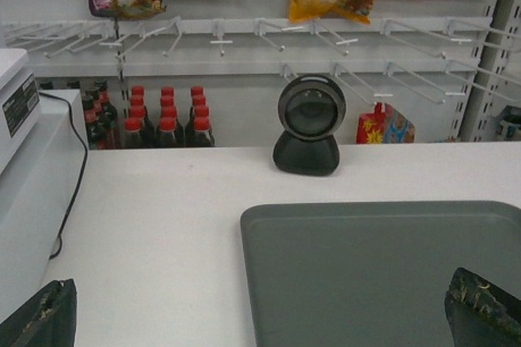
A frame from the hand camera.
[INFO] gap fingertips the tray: 38cm.
